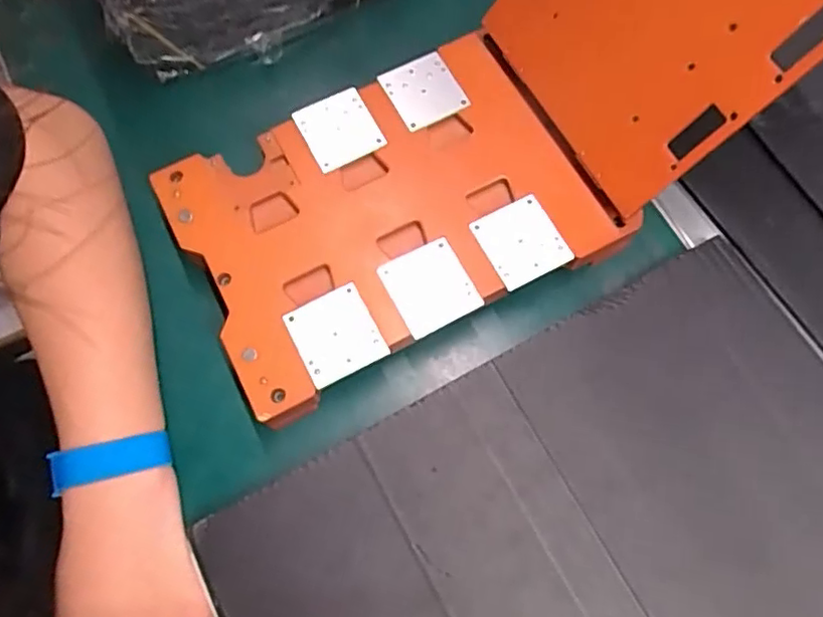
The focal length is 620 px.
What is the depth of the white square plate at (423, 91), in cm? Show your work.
Endpoints: (407, 63), (441, 121)
Real size ≈ 4.3 cm
Apparent size = √((441 − 407)² + (121 − 63)²) = 67 px
Depth = focal length × real size ÷ apparent size = 620 × 4.3 ÷ 67 = 39.8 cm
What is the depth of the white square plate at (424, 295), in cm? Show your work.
Endpoints: (410, 251), (449, 324)
Real size ≈ 4.7 cm
Apparent size = √((449 − 410)² + (324 − 251)²) = 83 px
Depth = focal length × real size ÷ apparent size = 620 × 4.7 ÷ 83 = 35.1 cm
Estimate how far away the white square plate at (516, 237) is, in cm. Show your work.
Endpoints: (500, 208), (542, 275)
Real size ≈ 4.7 cm
Apparent size = √((542 − 500)² + (275 − 208)²) = 79 px
Depth = focal length × real size ÷ apparent size = 620 × 4.7 ÷ 79 = 36.9 cm
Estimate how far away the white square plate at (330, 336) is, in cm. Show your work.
Endpoints: (316, 298), (354, 372)
Real size ≈ 4.6 cm
Apparent size = √((354 − 316)² + (372 − 298)²) = 83 px
Depth = focal length × real size ÷ apparent size = 620 × 4.6 ÷ 83 = 34.4 cm
